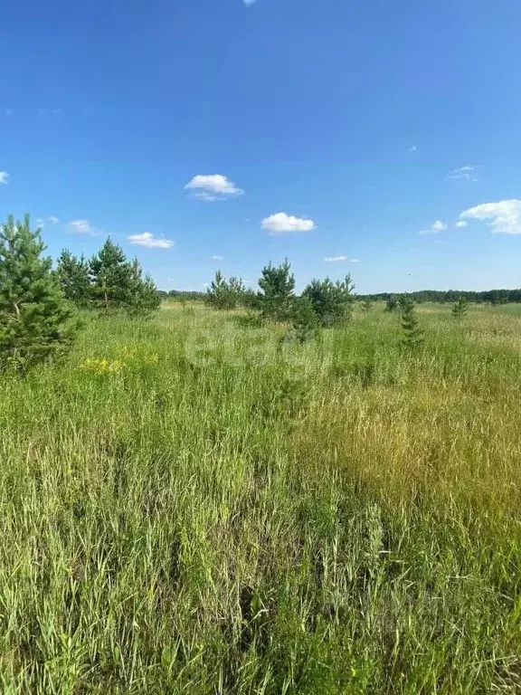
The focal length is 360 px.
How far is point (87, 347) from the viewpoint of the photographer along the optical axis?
25.0 ft

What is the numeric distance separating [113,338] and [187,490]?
7.63 meters

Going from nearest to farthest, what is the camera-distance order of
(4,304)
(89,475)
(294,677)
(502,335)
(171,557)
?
(294,677) < (171,557) < (89,475) < (4,304) < (502,335)

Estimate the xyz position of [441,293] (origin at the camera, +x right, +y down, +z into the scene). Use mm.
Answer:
(35155, -10432, 69250)

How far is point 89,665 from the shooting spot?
1368 millimetres

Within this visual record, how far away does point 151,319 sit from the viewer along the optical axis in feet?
51.7

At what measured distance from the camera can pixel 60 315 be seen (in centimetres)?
606

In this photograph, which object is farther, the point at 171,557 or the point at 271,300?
the point at 271,300

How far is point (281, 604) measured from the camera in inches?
58.9

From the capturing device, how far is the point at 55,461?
2.82 m

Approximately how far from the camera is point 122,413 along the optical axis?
12.6ft

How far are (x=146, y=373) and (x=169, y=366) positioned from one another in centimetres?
46

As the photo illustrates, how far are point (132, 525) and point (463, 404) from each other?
3858 millimetres

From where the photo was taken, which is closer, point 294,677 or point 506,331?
point 294,677

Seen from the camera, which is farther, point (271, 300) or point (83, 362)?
point (271, 300)

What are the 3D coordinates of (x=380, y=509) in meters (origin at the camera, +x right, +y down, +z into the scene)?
(0.73, 0.99, 2.18)

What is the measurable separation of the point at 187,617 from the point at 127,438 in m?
1.92

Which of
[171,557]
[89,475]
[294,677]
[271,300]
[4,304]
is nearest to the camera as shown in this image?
[294,677]

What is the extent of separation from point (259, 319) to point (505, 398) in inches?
430

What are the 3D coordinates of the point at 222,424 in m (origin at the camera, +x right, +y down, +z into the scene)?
(-0.38, 0.77, 3.54)

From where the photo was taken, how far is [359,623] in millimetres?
1574

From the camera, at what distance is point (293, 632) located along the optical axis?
1413mm

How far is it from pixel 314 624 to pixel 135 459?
1746 millimetres
